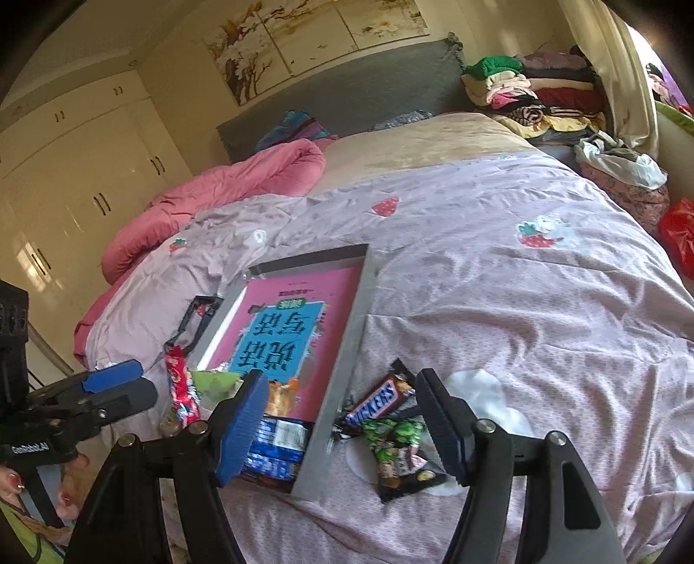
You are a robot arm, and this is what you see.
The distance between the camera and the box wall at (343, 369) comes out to twenty-four centimetres.
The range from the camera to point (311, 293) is thirty-six centimetres.
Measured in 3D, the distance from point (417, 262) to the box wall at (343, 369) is seventeen centimetres.
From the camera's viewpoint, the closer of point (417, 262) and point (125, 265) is point (417, 262).
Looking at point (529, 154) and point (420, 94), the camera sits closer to point (529, 154).
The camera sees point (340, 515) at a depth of fifteen centimetres.
